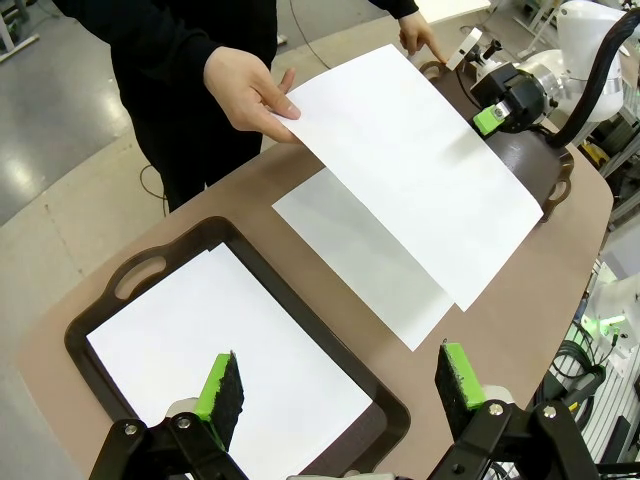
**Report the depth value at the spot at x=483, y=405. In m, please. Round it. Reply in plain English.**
The depth of the spot at x=483, y=405 is 0.09 m.

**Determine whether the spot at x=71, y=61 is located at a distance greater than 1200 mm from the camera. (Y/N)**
Y

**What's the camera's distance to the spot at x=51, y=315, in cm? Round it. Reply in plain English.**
The camera is separated from the spot at x=51, y=315 by 41 cm.

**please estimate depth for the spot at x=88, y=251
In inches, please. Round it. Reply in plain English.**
The spot at x=88, y=251 appears at a camera distance of 52 in.

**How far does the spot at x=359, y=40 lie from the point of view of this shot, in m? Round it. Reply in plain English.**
Seen from the camera, the spot at x=359, y=40 lies at a depth of 2.15 m.

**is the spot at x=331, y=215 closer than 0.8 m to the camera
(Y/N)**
Y

